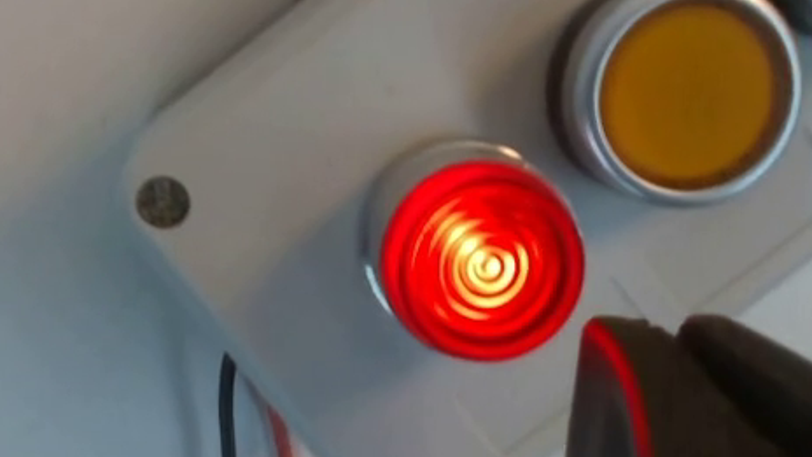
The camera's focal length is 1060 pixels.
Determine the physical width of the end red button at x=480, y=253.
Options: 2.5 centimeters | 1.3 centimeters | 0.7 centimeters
2.5 centimeters

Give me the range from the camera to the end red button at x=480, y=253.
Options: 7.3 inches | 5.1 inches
5.1 inches

